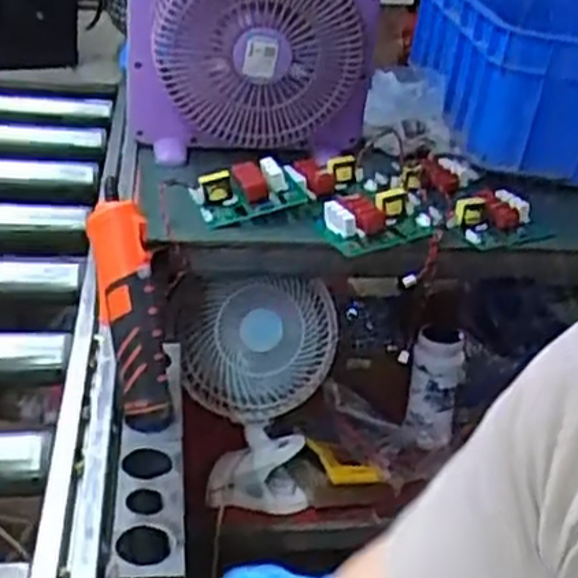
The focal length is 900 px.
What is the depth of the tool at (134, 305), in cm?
75.6
